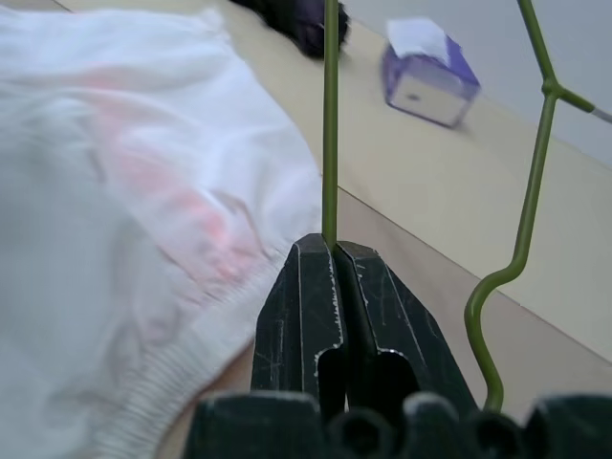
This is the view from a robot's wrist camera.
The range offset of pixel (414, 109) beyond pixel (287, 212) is 207 mm.
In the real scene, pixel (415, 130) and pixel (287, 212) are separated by 255 mm, point to point.
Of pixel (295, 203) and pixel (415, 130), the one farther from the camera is pixel (415, 130).
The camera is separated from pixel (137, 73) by 309 mm.
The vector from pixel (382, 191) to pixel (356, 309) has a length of 275 mm.
